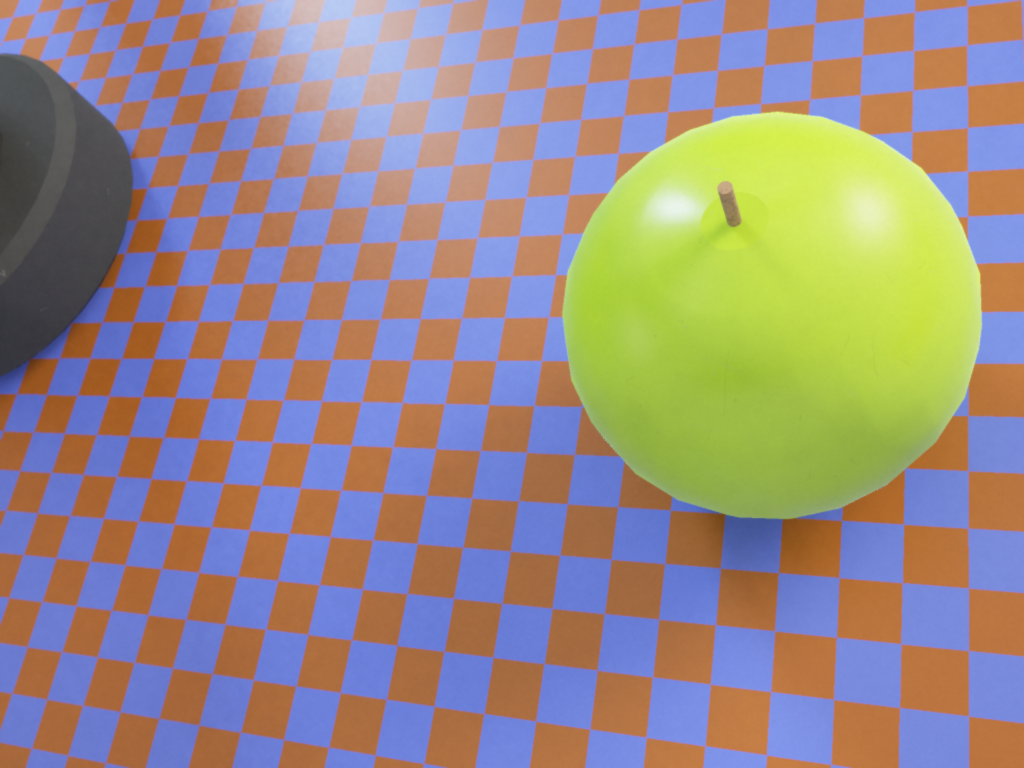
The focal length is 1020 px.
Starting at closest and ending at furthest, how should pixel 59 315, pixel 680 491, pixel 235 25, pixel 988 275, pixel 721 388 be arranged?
1. pixel 721 388
2. pixel 680 491
3. pixel 988 275
4. pixel 59 315
5. pixel 235 25

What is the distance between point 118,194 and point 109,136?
0.022 m

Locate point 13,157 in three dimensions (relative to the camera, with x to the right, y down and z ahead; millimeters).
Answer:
(-154, -70, 316)

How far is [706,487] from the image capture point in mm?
188

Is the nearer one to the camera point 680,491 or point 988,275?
point 680,491

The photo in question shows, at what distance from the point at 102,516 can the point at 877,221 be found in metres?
0.225

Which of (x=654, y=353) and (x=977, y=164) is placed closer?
(x=654, y=353)

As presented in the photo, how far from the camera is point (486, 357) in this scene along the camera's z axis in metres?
0.270

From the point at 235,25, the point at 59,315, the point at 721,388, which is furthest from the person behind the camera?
the point at 235,25

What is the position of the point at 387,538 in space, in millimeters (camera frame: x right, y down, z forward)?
(-31, 39, 258)

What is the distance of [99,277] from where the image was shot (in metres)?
0.325

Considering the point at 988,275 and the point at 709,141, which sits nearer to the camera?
the point at 709,141

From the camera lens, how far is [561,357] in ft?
0.859

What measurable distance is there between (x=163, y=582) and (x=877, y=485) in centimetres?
18.7

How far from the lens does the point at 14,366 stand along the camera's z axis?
0.323 meters

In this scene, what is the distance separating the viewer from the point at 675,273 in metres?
0.176

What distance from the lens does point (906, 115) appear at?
0.256m

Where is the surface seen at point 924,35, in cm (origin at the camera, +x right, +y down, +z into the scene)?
(10.6, -9.0, 26.3)

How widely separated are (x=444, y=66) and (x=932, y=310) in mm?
193

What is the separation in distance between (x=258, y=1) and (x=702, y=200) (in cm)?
24.3

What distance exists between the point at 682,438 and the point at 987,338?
0.296 ft

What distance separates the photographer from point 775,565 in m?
0.223

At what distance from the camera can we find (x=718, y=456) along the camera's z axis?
0.589ft
